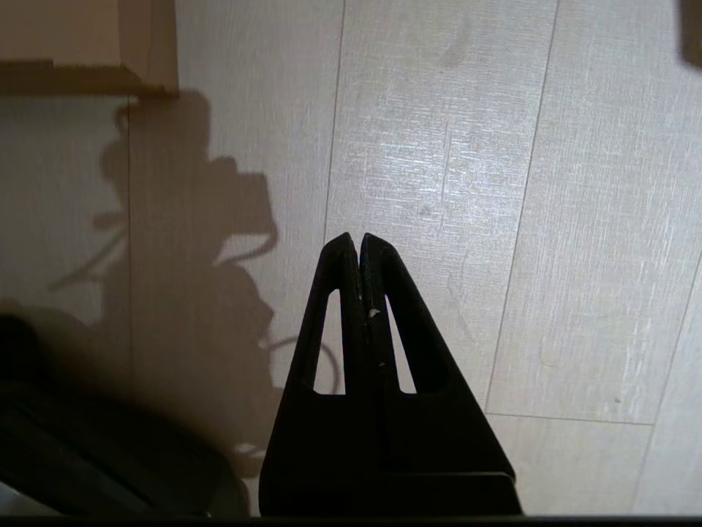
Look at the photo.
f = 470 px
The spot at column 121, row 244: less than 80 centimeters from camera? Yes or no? Yes
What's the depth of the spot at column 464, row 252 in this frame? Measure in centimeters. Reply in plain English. Depth: 48.8 centimeters.
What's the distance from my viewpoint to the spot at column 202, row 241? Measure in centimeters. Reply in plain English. Looks like 46.7 centimeters.
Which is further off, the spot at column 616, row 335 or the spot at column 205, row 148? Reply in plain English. The farther one is the spot at column 616, row 335.
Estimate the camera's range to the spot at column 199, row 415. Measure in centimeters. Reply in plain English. Around 51.0 centimeters.
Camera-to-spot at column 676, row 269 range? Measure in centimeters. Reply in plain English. 50.8 centimeters.
